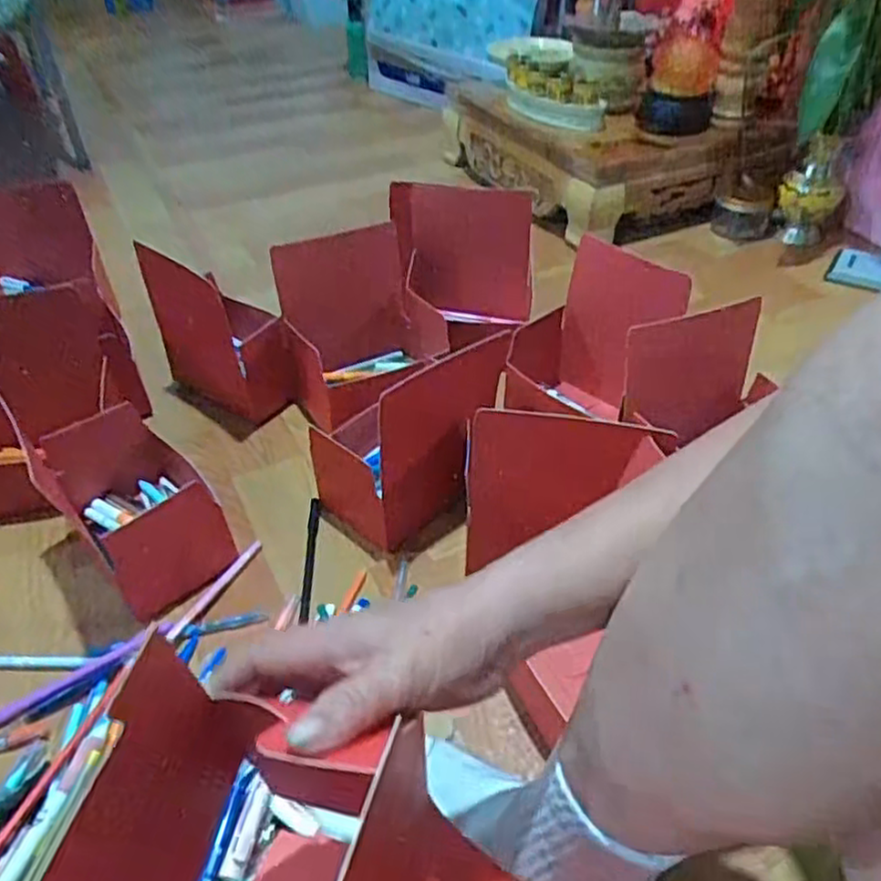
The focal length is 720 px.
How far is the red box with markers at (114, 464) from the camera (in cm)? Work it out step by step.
Endpoints: (84, 419), (194, 595)
Real size: about 19.8 cm
Size in pixels = sqrt((194 - 84)^2 + (595 - 419)^2) = 208 px
Distance = focal length * real size / size in pixels = 720 * 19.8 / 208 = 68.5 cm
